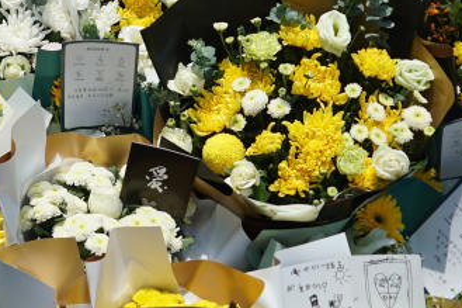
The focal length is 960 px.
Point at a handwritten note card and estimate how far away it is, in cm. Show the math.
Location: (354, 290)
Endpoints: (282, 294), (423, 289)
Apparent span = sqrt((423 - 282)**2 + (294 - 289)**2) = 141 px
Physical span ~ 16.4 cm
Distance from the camera = focal length * physical span / apparent span = 960 * 16.4 / 141 = 111.7 cm
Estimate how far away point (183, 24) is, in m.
1.31
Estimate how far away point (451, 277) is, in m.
1.22
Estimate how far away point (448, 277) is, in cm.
122.4
